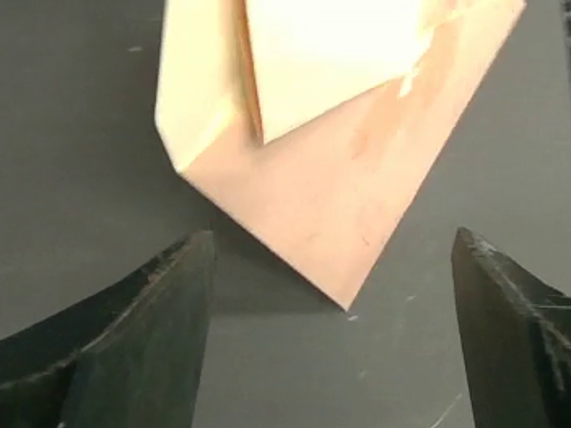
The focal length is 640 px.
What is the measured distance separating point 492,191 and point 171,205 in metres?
0.13

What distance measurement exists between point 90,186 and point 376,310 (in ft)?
0.41

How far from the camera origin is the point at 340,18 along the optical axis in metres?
0.18

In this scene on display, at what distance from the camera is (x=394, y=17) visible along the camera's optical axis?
19.7cm

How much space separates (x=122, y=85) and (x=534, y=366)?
0.21 m

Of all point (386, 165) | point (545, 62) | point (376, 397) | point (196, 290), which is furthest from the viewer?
point (545, 62)

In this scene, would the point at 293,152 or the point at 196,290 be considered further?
the point at 293,152

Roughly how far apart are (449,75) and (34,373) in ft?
0.63

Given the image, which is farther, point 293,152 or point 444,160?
point 444,160

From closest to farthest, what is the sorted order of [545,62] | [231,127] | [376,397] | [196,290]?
[196,290]
[231,127]
[376,397]
[545,62]

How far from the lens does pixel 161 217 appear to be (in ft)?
0.84

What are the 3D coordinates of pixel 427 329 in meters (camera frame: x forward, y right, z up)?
(0.254, 0.057, -0.046)

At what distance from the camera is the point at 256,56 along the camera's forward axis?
6.53 inches

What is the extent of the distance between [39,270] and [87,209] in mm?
29

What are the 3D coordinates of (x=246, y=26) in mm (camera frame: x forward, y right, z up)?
(165, -10, 49)

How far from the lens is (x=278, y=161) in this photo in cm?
19.0

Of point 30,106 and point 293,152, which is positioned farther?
point 30,106

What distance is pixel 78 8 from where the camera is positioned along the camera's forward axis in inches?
10.53

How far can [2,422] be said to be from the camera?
0.210 feet

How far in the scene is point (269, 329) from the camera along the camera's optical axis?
25.1 cm

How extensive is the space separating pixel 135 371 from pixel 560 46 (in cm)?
25.0

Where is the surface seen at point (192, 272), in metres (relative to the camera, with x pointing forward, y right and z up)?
(0.138, -0.020, -0.012)

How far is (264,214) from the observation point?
7.69 inches
